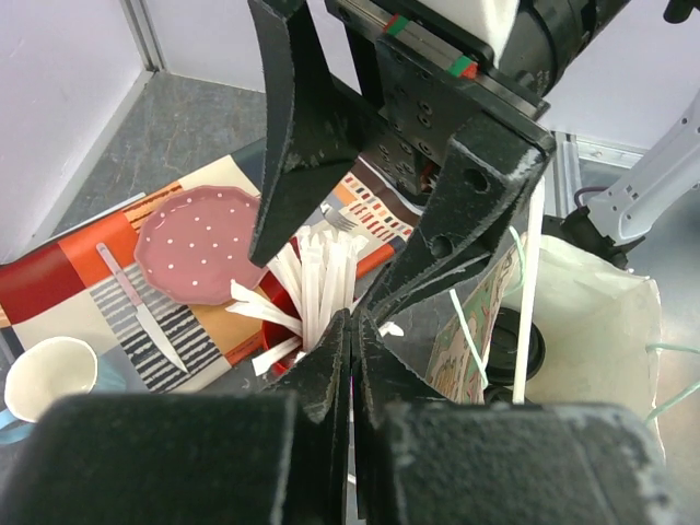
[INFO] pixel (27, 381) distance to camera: 0.422 m
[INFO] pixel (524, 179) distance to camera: 0.110 m
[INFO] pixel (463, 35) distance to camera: 0.117 m
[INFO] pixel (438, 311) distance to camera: 0.610 m
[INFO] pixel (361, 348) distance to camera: 0.106 m
